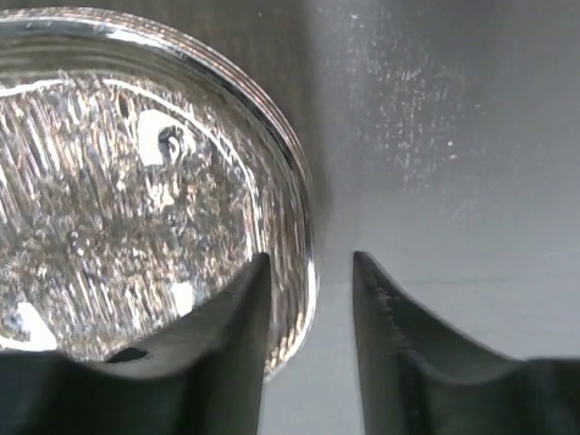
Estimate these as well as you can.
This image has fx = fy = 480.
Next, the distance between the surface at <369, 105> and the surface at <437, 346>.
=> I'd say 3.6 inches.
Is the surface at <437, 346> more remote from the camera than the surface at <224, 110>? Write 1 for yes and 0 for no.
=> 0
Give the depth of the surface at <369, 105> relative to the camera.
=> 5.9 inches or so.
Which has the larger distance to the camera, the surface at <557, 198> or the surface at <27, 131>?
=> The surface at <557, 198>.
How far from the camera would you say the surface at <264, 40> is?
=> Its depth is about 5.4 inches.
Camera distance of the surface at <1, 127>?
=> Close to 5.5 inches.
